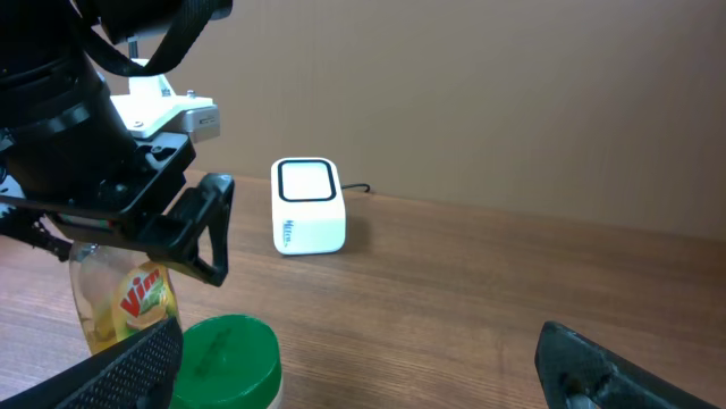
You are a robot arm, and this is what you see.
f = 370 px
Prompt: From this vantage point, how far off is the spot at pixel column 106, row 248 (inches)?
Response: The spot at pixel column 106, row 248 lies at roughly 8.6 inches from the camera.

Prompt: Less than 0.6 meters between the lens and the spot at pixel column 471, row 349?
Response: Yes

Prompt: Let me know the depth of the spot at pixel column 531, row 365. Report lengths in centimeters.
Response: The range from the camera to the spot at pixel column 531, row 365 is 32.5 centimeters.

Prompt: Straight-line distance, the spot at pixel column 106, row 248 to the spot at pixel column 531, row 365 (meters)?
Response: The 3D distance between the spot at pixel column 106, row 248 and the spot at pixel column 531, row 365 comes to 0.343 meters.

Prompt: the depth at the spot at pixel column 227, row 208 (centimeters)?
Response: The camera sees the spot at pixel column 227, row 208 at a depth of 22.9 centimeters.

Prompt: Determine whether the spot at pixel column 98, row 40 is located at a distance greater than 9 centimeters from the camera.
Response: Yes

